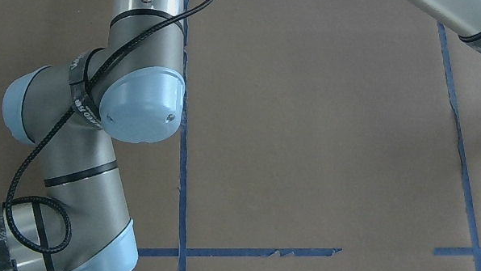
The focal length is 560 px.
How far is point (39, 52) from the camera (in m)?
0.856
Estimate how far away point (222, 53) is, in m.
0.858
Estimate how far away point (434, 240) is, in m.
0.764
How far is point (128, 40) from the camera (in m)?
0.527
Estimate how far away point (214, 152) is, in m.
0.803
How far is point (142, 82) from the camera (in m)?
0.502
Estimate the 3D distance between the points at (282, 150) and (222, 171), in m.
0.091
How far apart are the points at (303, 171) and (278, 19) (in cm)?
23.6
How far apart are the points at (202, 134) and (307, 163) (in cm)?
15.5
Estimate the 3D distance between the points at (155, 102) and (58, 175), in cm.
13.4
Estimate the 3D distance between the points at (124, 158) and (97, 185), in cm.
24.8
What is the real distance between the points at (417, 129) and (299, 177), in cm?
19.0
